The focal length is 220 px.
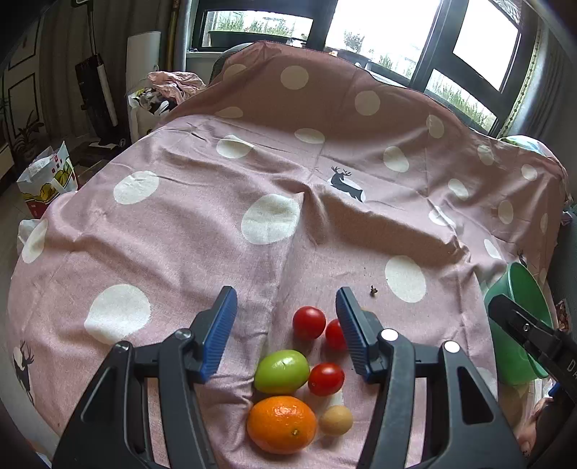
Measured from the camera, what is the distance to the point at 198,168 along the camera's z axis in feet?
0.936

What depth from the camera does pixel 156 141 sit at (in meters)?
0.309

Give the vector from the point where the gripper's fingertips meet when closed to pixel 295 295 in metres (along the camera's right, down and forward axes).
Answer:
(0.006, 0.021, 0.073)

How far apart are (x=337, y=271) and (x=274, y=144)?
0.890ft

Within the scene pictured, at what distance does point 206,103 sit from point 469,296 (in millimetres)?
643

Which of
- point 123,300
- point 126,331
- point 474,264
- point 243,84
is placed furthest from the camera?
point 243,84

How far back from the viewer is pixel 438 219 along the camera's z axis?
0.328 m

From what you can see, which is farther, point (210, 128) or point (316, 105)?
point (316, 105)

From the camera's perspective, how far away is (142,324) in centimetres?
14.1

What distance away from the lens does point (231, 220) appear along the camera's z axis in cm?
23.8

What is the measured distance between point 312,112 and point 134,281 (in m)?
0.488

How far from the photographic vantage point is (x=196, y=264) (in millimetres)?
197

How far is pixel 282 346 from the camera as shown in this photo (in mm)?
168

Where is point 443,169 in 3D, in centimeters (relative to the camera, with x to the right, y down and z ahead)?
(38.3, -16.7, 43.6)

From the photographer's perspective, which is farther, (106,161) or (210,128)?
(106,161)

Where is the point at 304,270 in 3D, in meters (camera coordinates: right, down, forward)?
(0.016, 0.035, 0.226)

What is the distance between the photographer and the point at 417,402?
14.1 cm

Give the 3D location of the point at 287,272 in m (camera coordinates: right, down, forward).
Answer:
(-0.001, 0.034, 0.202)

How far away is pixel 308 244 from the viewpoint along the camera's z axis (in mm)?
245

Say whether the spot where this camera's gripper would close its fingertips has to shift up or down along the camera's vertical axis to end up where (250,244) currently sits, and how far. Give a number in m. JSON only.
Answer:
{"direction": "up", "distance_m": 0.027}

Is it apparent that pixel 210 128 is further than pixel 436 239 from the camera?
Yes

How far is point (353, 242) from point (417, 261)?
4.06 inches

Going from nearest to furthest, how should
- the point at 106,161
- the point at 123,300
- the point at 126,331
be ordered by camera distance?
the point at 126,331 → the point at 123,300 → the point at 106,161

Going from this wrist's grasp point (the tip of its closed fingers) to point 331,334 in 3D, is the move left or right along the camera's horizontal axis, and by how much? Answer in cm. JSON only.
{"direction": "right", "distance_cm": 3.5}

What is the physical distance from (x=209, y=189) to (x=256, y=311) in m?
0.179

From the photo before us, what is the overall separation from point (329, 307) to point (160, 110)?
22.42 inches

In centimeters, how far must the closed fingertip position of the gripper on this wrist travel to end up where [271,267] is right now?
5.7
